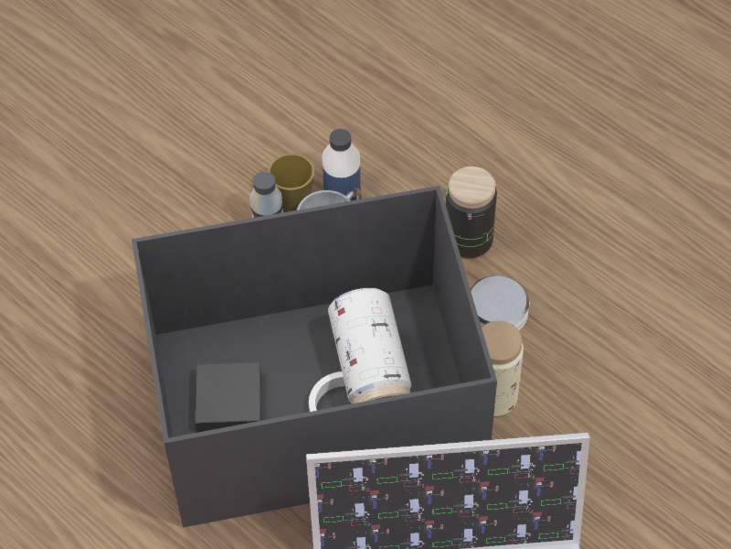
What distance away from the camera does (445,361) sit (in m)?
2.305

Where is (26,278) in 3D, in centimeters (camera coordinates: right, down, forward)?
(-47.4, 0.6, 239.5)

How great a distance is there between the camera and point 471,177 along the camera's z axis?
7.614 ft

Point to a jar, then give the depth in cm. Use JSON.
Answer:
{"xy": [368, 345], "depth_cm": 218.7}

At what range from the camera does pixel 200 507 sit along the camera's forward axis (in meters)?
2.138

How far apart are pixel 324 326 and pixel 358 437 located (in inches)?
11.65

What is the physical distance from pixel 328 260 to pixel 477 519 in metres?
0.413

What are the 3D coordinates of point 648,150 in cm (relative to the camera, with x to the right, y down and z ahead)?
(41.6, -18.2, 251.1)

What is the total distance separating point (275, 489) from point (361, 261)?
342 millimetres

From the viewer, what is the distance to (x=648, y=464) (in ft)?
7.271

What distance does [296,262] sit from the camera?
2.265 meters

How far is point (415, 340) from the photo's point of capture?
232.5cm

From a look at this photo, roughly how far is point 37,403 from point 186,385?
200mm

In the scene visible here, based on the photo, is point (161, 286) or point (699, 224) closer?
point (161, 286)

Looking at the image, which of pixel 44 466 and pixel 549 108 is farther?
pixel 549 108

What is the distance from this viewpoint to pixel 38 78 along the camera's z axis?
2.606 metres

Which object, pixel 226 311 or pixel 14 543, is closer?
pixel 14 543

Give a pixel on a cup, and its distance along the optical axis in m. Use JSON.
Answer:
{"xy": [292, 178], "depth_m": 2.446}

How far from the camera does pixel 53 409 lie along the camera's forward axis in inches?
89.53
